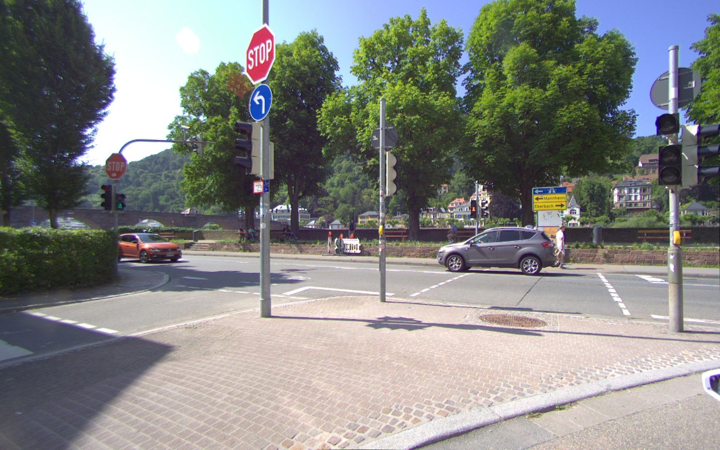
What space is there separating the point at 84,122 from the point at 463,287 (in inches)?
578

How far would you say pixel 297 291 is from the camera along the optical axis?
9176 millimetres

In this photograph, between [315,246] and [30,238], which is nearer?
[30,238]

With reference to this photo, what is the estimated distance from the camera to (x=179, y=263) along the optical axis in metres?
16.5

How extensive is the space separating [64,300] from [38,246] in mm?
1867

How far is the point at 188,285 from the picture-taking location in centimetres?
1066

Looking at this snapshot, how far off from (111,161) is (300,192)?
2148cm

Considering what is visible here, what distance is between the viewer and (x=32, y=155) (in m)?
12.9

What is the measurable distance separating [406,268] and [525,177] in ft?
46.7

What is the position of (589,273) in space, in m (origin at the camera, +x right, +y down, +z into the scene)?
(7.77, 1.51, 12.66)

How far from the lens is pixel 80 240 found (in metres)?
10.2

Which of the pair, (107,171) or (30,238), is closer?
(30,238)

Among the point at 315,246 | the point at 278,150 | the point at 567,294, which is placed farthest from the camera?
the point at 278,150

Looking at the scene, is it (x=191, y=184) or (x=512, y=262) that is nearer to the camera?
(x=512, y=262)

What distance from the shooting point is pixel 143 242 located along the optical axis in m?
18.4

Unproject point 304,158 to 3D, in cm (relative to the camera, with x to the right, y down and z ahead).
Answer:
(-477, -539, 3012)

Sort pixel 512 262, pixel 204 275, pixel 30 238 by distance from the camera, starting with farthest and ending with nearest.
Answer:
pixel 512 262, pixel 204 275, pixel 30 238

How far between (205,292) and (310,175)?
76.8 feet

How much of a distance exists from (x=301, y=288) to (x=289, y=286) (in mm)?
558

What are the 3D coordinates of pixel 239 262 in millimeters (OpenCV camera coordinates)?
(-5743, 1534, 17118)

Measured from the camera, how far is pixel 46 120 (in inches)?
503

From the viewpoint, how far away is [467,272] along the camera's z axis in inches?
497

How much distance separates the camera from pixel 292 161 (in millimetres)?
30757
